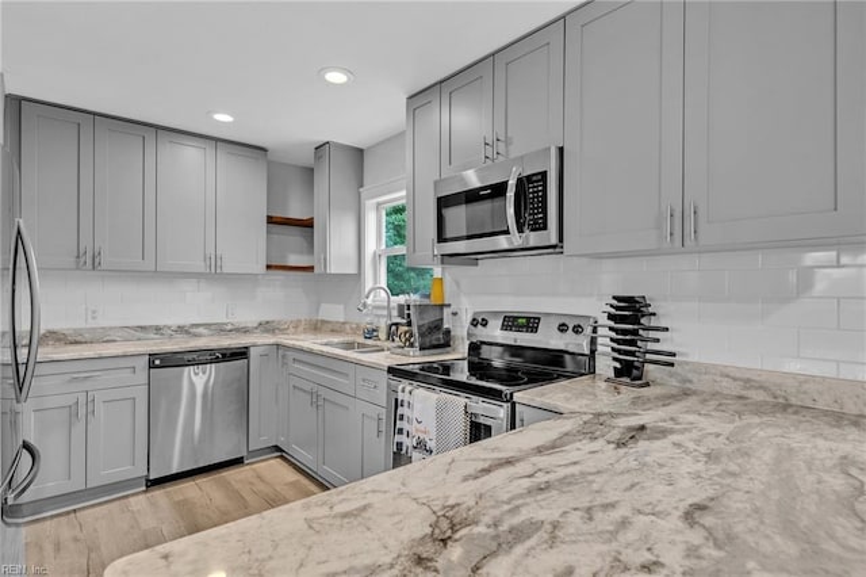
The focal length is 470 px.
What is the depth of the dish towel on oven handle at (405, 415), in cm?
226.8
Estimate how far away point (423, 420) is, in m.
2.158
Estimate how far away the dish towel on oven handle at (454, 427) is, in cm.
202.9
